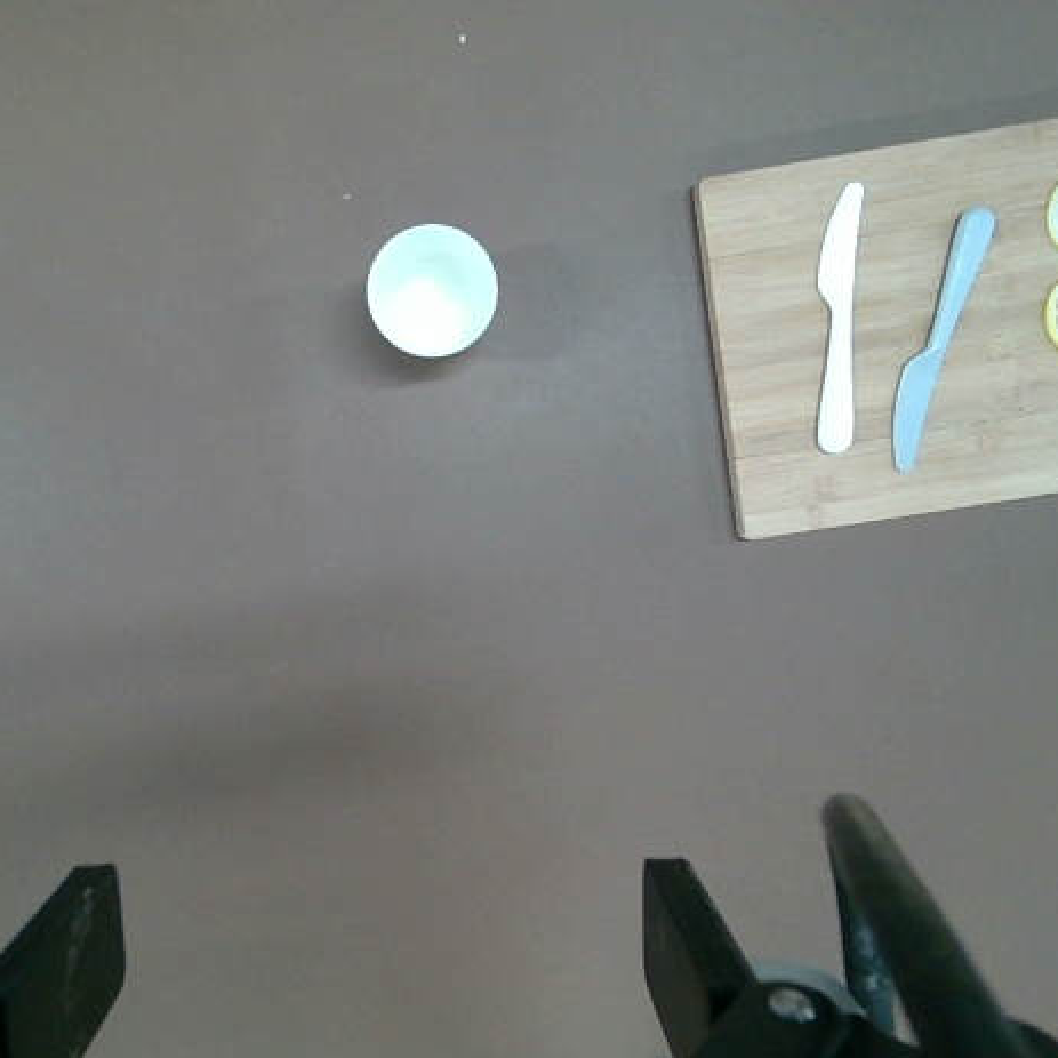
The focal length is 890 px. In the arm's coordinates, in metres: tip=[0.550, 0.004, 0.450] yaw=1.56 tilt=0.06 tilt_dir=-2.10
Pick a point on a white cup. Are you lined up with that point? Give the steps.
White cup: pixel (430, 279)
Spot straight below the gripper: (451, 581)
Offset right in the picture ≈ -0.009 m
Offset up in the picture ≈ 0.194 m
Picture right, in the arm's axes = (cos(yaw), sin(yaw)) = (cos(1.56), sin(1.56)) = (0.011, 1.000)
Picture up, in the arm's axes = (-sin(yaw), cos(yaw)) = (-1.000, 0.011)
Move = offset right × picture right + offset up × picture up = -0.009 × (0.011, 1.000) + 0.194 × (-1.000, 0.011) = (-0.194, -0.007) m
Target = tip + move = (0.550, 0.004) + (-0.194, -0.007) = (0.356, -0.003) m
Distance to move = √((-0.194)² + (-0.007)²) = 0.194 m
Lined up (within 0.02 m)? 0.194 ≥ 0.02, so no
